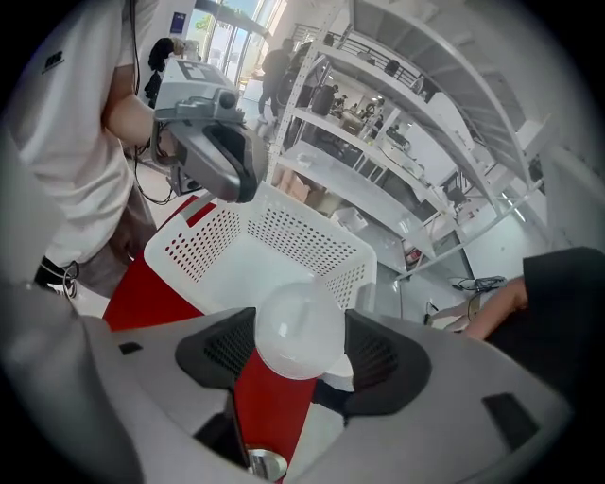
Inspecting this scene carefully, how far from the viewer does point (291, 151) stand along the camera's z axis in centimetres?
112.4

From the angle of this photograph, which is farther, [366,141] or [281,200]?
[366,141]

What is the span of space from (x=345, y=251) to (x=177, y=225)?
35.6 cm

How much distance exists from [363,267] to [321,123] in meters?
0.922

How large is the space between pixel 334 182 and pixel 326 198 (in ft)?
0.799

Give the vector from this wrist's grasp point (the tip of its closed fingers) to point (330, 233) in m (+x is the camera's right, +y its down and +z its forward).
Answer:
(0.075, -0.069, 0.217)

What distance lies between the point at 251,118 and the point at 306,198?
276.1 centimetres

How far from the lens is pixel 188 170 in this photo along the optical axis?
0.319 feet

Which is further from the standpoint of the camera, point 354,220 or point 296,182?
point 354,220

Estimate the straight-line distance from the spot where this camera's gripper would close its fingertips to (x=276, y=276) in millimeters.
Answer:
335

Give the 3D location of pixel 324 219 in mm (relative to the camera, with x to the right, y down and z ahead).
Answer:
(52, -46, 304)

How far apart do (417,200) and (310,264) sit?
15.272ft

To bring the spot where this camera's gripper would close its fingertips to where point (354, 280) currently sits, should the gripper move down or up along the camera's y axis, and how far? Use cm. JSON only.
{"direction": "down", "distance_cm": 3.8}

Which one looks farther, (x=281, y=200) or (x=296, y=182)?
(x=296, y=182)

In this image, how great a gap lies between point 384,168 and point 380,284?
69.39 inches

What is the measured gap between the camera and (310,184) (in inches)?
47.48

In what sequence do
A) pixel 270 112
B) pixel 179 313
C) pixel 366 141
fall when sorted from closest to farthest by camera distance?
1. pixel 179 313
2. pixel 366 141
3. pixel 270 112

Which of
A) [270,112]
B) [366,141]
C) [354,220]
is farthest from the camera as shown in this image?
[270,112]

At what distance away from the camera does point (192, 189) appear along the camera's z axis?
162mm

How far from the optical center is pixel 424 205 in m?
3.232

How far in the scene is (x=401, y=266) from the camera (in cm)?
169.1

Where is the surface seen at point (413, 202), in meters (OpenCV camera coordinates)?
(3.167, -1.068, 3.315)

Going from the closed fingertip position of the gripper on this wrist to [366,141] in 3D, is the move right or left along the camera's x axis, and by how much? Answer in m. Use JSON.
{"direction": "right", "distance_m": 0.459}

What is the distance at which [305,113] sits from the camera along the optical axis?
729 mm

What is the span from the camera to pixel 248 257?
42.0 centimetres

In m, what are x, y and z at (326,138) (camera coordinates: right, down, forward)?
(0.573, -2.265, 2.730)

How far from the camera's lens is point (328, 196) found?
1327 mm
